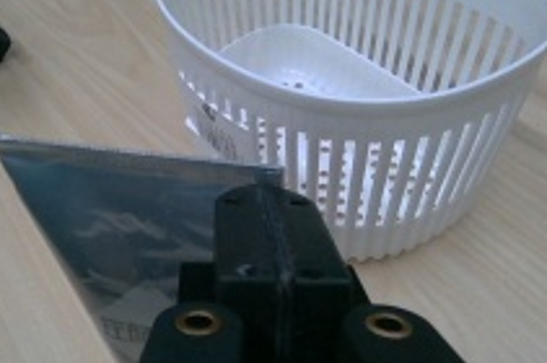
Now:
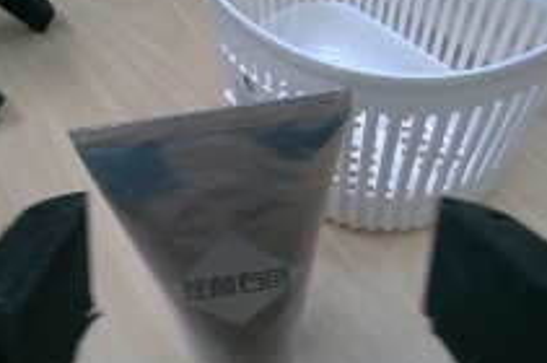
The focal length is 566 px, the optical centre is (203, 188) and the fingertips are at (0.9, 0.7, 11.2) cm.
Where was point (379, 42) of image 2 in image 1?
[344, 64]
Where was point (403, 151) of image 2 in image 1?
[372, 175]
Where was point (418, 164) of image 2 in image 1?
[389, 188]
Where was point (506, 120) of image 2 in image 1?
[477, 141]
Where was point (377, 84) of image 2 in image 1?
[340, 109]
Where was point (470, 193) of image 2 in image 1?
[444, 217]
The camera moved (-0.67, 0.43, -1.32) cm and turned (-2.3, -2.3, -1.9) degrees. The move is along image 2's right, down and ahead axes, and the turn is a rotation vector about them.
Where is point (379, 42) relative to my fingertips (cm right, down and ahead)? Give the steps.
In image 1: (344, 64)
Lens distortion: small
With the camera's turn undone = (344, 64) rotated by (2.3, 2.3, 1.9) degrees = (374, 44)
Shift in x = 374 − 379 = -5 px, too small to triangulate
Depth by eye ≈ 31.3 cm
Right of the camera = (x − centre x) × depth ÷ focal length = (379 − 203) × 31.3 ÷ 566 = 9.7 cm
Down from the camera = (y − centre y) × depth ÷ focal length = (42 − 188) × 31.3 ÷ 566 = -8.1 cm
From the fingertips = (right, down, depth) − fingertips = (9.7, -8.1, 31.3) − (0.9, 0.7, 11.2) = (8.8, -8.8, 20.1) cm
Between the fingers? no
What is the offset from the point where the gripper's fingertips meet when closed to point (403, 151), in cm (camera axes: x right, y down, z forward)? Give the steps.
In image 1: (372, 175)
Lens distortion: small
With the camera's turn undone = (372, 175) rotated by (2.3, 2.3, 1.9) degrees = (398, 158)
Shift in y = 158 − 151 = 7 px, too small to triangulate
Depth by eye ≈ 21.6 cm
Right of the camera = (x − centre x) × depth ÷ focal length = (403 − 203) × 21.6 ÷ 566 = 7.6 cm
Down from the camera = (y − centre y) × depth ÷ focal length = (151 − 188) × 21.6 ÷ 566 = -1.4 cm
From the fingertips = (right, down, depth) − fingertips = (7.6, -1.4, 21.6) − (0.9, 0.7, 11.2) = (6.7, -2.1, 10.4) cm
Between the fingers? no
